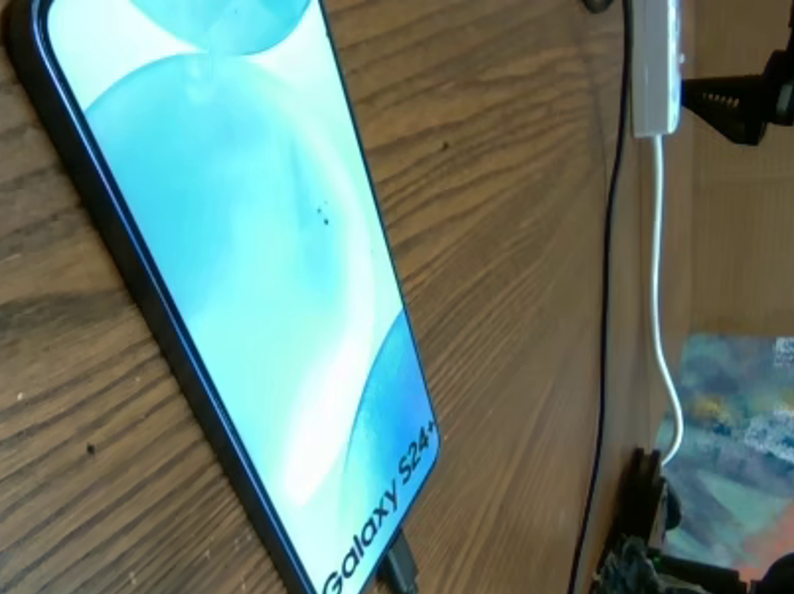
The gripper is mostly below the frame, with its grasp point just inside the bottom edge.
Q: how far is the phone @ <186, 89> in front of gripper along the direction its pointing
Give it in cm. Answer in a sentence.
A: Projected onto the approach axis, the distance from the fingertips to the phone @ <186, 89> comes to 5.1 cm.
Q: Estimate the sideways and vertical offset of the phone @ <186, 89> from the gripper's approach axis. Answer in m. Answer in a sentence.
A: To center the phone @ <186, 89> on the tool axis, the gripper moves 0.020 m to the left and 0.065 m up.
